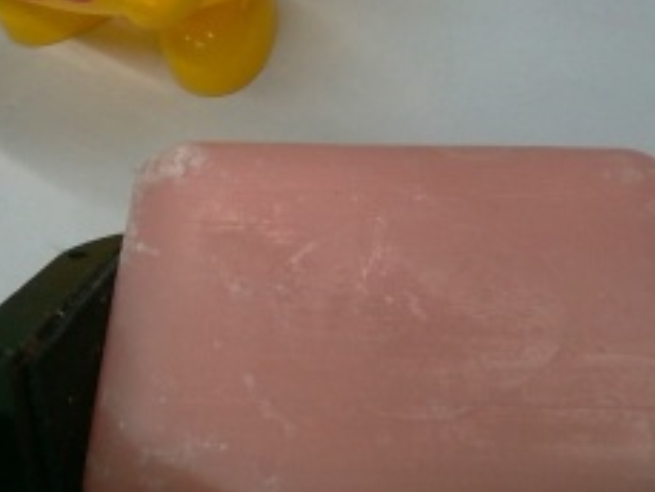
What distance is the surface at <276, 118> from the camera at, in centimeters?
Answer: 16.5 cm.
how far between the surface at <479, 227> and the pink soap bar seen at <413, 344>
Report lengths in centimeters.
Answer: 1.8 cm.
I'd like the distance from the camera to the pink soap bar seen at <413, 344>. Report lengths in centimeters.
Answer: 7.2 cm.
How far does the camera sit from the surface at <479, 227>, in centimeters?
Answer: 7.9 cm.
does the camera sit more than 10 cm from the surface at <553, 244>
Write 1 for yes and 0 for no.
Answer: 0
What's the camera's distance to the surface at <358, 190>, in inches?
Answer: 3.2 in.
